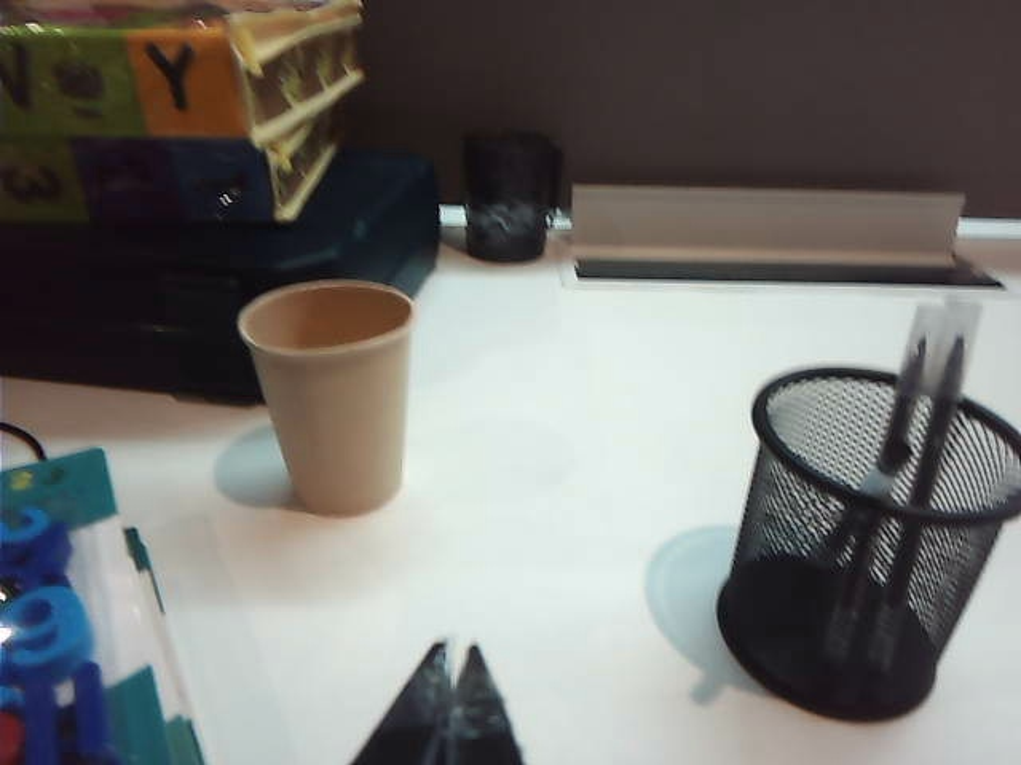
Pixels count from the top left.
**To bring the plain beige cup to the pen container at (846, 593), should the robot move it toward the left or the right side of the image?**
right

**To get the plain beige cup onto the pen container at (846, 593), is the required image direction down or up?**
down

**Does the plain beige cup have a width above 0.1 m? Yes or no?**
no

